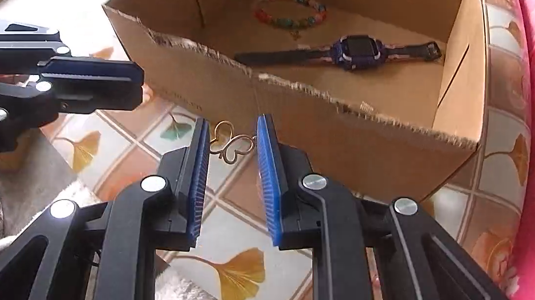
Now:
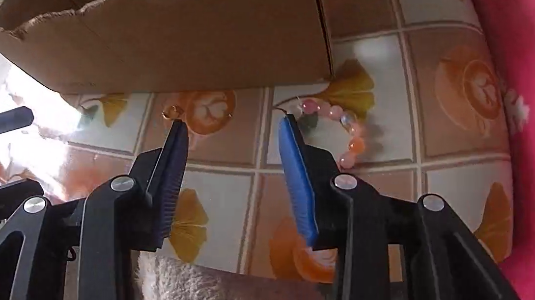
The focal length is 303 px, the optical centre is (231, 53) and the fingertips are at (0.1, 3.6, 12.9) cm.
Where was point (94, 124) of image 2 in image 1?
[180, 143]
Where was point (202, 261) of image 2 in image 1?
out of view
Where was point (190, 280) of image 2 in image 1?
out of view
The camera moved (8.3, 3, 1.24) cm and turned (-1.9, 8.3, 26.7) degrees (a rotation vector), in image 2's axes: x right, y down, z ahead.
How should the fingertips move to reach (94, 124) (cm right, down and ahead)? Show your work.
Match in image 1: (180, 143)
Lens distortion: too large to triangulate
Estimated depth ~ 25.3 cm
Right of the camera ~ -12.6 cm
Down from the camera ~ 6.5 cm
Offset = (right, down, depth) - fingertips = (-12.6, 6.5, 25.3) - (0.1, 3.6, 12.9) = (-12.7, 2.9, 12.4) cm
If I closed now, would that point be between the fingertips? no
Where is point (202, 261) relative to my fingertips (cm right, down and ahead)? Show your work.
Match in image 1: out of view, so can't triangulate
Estimated depth ~ 15.4 cm
Right of the camera ~ -1.8 cm
Down from the camera ~ 12.8 cm
Offset = (right, down, depth) - fingertips = (-1.8, 12.8, 15.4) - (0.1, 3.6, 12.9) = (-1.9, 9.2, 2.5) cm
If I closed now, would that point be between the fingertips? no
